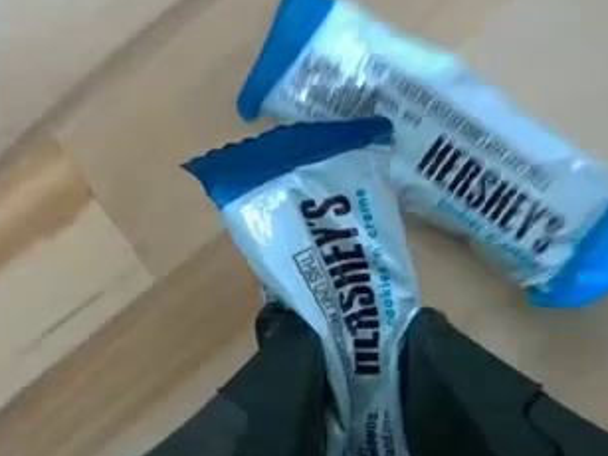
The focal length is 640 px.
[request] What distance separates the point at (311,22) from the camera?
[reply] 0.130 m.
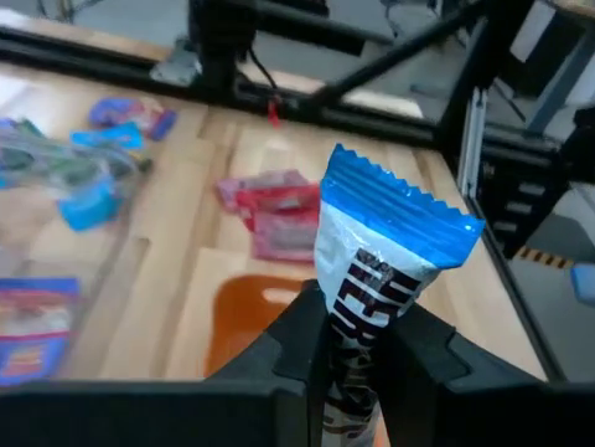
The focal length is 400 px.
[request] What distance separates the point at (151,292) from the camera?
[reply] 0.327 m.
